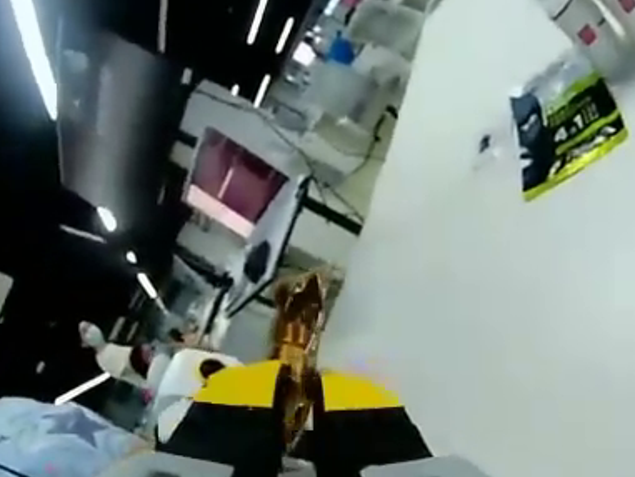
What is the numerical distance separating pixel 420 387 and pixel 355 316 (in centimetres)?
21.0

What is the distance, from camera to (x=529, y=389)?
18.5 centimetres

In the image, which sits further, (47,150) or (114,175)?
(47,150)

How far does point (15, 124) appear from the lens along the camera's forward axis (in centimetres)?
168.8

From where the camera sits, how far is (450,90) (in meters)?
0.544

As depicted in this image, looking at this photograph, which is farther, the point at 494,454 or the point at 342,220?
the point at 342,220

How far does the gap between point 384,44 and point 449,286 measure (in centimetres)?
197.5

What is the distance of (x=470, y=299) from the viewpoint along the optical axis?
291 mm

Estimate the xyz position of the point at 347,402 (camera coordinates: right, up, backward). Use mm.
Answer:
(9, -45, -89)

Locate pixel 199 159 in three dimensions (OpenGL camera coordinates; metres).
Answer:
(-0.280, 0.186, -0.790)

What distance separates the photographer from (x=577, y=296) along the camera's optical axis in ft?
0.602

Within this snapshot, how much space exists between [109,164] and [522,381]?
3.070 feet

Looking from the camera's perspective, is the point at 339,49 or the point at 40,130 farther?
the point at 339,49

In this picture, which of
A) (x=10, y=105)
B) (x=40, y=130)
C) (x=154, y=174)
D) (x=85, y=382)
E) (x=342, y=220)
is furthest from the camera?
(x=85, y=382)

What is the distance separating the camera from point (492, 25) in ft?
1.538

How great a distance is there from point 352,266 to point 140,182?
57.7cm

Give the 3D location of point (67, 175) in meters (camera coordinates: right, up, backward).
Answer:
(-0.747, 0.175, -0.854)

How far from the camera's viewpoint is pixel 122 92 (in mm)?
605

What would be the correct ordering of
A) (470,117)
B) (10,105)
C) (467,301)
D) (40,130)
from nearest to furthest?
1. (467,301)
2. (470,117)
3. (10,105)
4. (40,130)

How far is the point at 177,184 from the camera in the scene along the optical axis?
4.558 meters

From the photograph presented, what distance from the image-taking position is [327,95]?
105.28 inches

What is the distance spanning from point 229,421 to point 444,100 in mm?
607

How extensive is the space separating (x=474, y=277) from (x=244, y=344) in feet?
5.356
